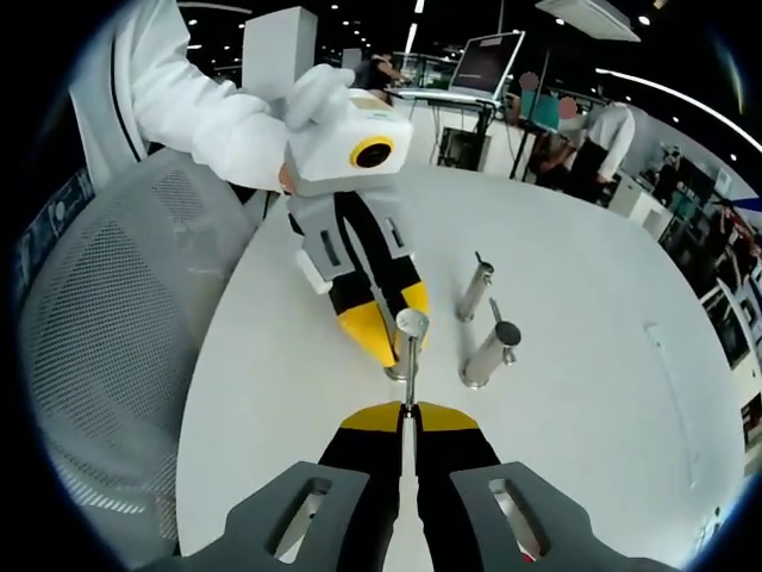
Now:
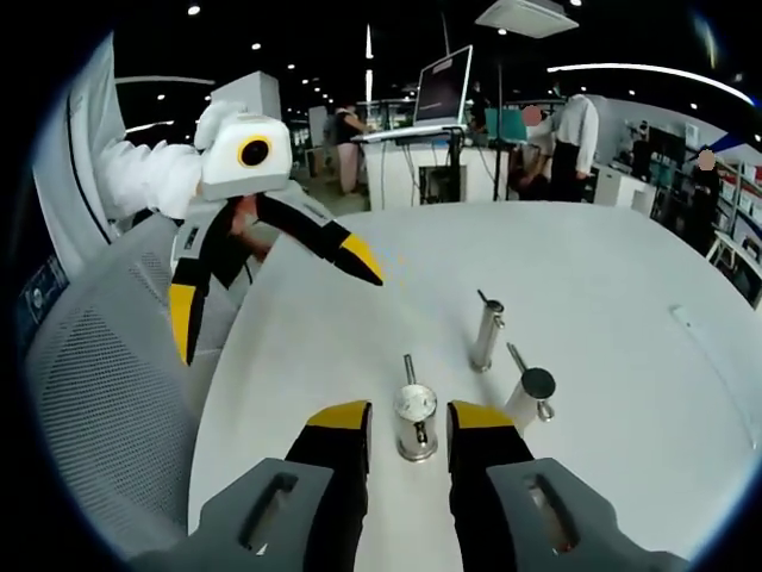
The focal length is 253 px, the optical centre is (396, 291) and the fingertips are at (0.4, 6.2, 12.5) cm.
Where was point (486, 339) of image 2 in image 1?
[473, 293]
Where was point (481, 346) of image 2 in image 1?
[468, 299]
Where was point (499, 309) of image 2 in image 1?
[490, 270]
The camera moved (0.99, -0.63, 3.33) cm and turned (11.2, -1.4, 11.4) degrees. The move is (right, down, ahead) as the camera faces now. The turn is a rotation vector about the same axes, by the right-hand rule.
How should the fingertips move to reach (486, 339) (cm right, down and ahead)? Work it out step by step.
Same point in image 1: (473, 293)
Lens distortion: too large to triangulate
Estimated depth ≈ 16.6 cm
Right of the camera ≈ 6.2 cm
Down from the camera ≈ 3.3 cm
From the fingertips = (right, down, depth) - fingertips = (6.2, 3.3, 16.6) - (0.4, 6.2, 12.5) = (5.8, -2.9, 4.1) cm
If I closed now, would that point be between the fingertips? no
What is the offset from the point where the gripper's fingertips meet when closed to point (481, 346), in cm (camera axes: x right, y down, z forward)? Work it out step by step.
Same point in image 1: (468, 299)
Lens distortion: too large to triangulate
Estimated depth ≈ 17.3 cm
Right of the camera ≈ 6.2 cm
Down from the camera ≈ 4.0 cm
From the fingertips = (right, down, depth) - fingertips = (6.2, 4.0, 17.3) - (0.4, 6.2, 12.5) = (5.8, -2.2, 4.8) cm
If I closed now, would that point be between the fingertips? no
